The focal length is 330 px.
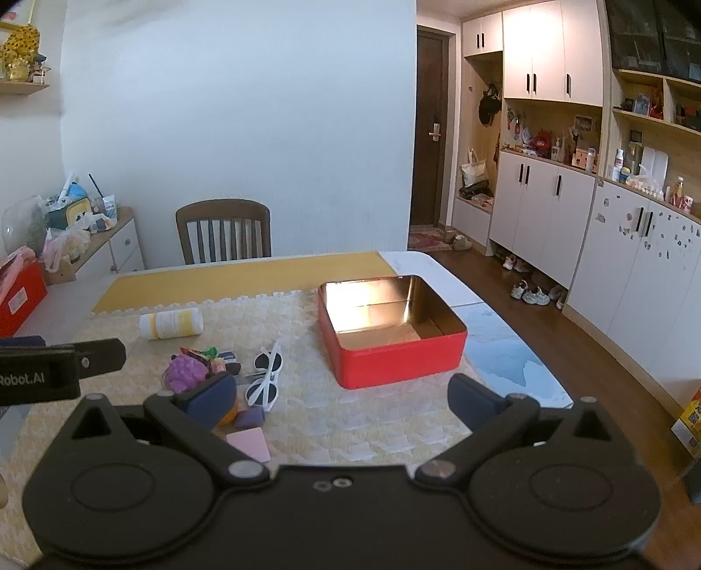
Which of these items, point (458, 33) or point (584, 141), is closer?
point (584, 141)

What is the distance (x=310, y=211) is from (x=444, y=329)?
3.521 ft

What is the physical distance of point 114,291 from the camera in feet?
2.06

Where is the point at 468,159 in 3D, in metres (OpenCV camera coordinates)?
(1.256, -1.412, 2.882)

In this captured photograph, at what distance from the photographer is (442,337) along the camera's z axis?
40.6cm

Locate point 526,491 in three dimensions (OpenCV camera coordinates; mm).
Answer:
(33, 35, 45)

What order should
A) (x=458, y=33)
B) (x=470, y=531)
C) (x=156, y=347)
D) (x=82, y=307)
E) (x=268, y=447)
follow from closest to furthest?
(x=470, y=531), (x=268, y=447), (x=156, y=347), (x=82, y=307), (x=458, y=33)

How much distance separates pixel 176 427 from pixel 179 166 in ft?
4.61

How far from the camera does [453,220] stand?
3.18 m

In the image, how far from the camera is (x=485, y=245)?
275.4 cm

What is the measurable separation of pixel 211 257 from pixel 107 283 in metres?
0.71

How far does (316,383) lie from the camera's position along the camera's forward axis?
0.42m

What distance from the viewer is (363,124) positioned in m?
1.28

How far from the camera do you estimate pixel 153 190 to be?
117.6cm

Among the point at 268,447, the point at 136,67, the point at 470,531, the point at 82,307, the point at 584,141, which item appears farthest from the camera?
the point at 584,141

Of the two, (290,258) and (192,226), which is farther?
(192,226)

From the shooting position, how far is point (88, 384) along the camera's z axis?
376 mm

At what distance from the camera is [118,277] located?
69.4 cm

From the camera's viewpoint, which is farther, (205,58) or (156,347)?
(205,58)

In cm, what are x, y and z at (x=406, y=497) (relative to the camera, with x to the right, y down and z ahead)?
(1.1, 3.5, 5.0)

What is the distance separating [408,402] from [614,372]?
71.59 inches

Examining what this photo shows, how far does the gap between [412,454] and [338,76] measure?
138.4cm

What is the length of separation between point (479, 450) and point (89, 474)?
8.2 cm
